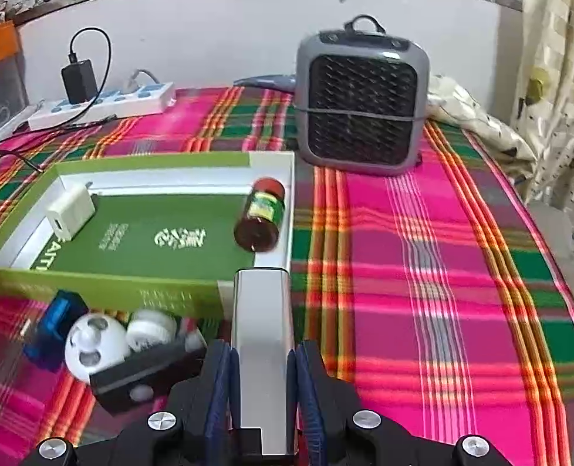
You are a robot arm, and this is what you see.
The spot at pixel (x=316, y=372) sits 10 cm from the camera.
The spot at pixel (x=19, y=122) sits 55 cm from the camera.
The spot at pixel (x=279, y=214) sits 25 cm from the camera.
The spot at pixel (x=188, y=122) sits 45 cm from the camera.
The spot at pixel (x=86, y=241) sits 27 cm from the camera.
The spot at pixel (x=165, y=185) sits 32 cm from the camera.
